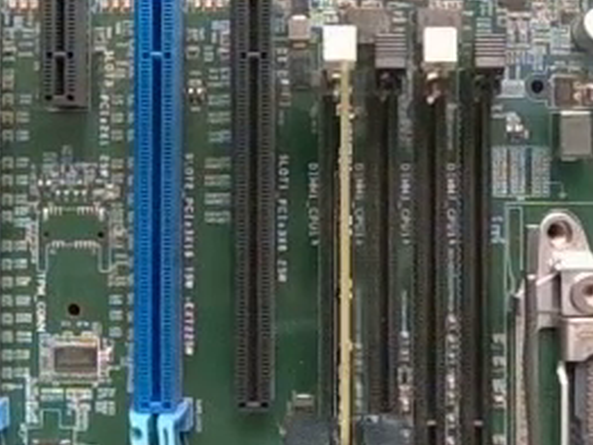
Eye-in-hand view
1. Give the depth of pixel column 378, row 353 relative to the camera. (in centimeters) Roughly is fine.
20
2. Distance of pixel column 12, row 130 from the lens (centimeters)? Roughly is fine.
20
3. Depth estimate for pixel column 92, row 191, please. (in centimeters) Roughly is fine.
20
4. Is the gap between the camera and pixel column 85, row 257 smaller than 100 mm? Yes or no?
No
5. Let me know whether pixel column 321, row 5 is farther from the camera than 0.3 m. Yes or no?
No
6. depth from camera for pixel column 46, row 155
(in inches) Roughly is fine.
8
